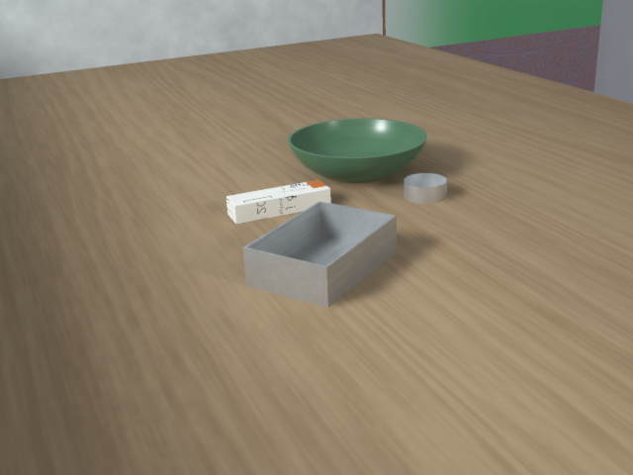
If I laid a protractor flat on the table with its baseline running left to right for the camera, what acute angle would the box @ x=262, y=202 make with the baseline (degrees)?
23 degrees
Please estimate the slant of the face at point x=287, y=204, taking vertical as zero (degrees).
0 degrees
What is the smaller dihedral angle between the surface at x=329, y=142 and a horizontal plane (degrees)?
48 degrees
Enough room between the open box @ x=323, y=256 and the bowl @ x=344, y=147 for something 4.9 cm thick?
Yes
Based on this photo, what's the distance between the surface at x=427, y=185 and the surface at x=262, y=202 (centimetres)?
15.9 cm
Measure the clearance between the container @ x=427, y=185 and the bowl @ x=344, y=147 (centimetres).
1.5 cm
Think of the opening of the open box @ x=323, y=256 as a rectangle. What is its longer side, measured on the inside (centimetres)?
9.7 cm
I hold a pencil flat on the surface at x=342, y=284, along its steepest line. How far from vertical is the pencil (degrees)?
0 degrees
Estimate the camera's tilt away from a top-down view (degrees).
66 degrees
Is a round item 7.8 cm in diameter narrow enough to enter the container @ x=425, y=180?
No
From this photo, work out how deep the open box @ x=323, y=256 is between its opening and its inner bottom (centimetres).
2.8 cm
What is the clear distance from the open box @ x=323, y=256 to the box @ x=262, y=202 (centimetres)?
5.5 cm
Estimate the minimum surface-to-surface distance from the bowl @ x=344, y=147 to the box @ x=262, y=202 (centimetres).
1.6 cm
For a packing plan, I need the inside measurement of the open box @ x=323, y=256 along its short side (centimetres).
6.5 cm
